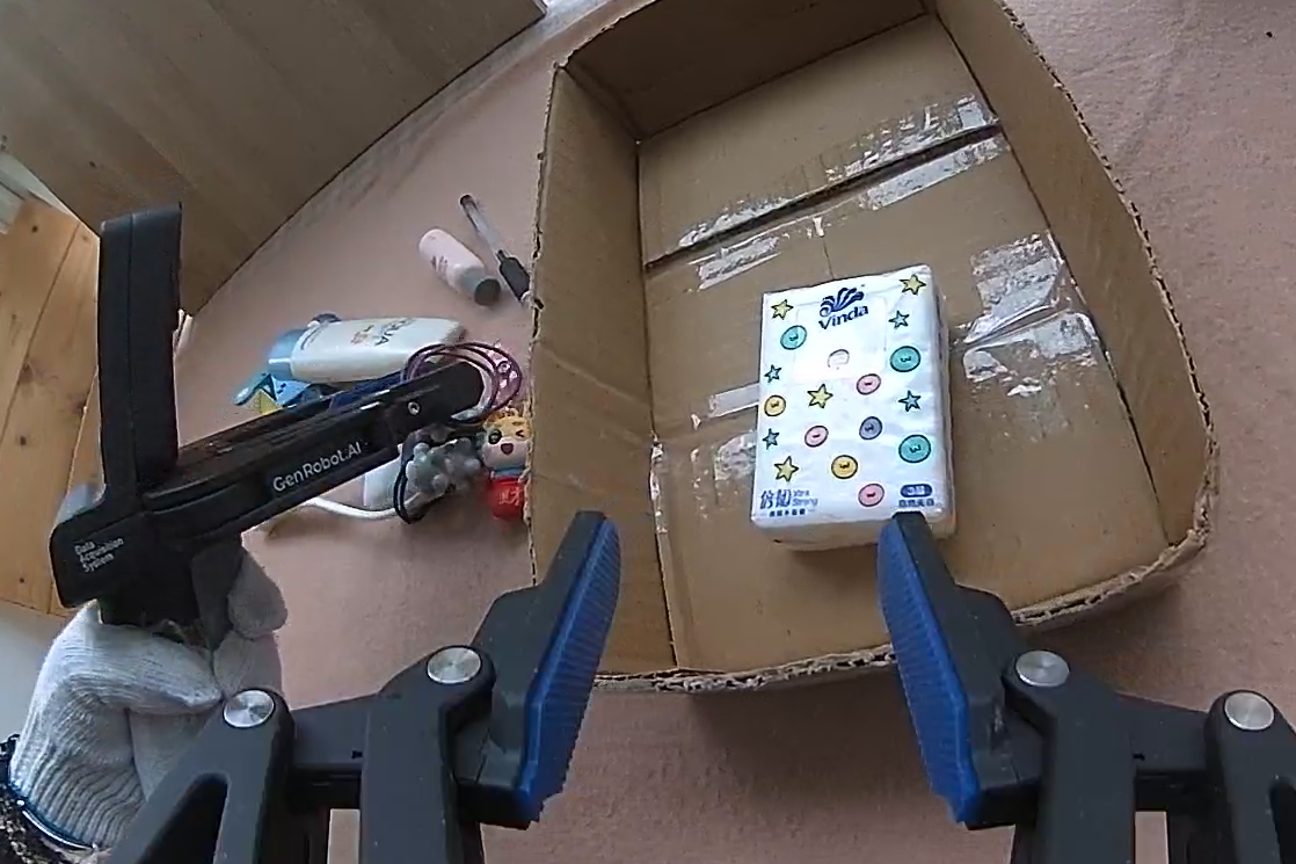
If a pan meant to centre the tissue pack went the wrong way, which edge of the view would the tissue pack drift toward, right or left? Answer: Right
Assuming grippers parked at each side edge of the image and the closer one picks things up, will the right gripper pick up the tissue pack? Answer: Yes
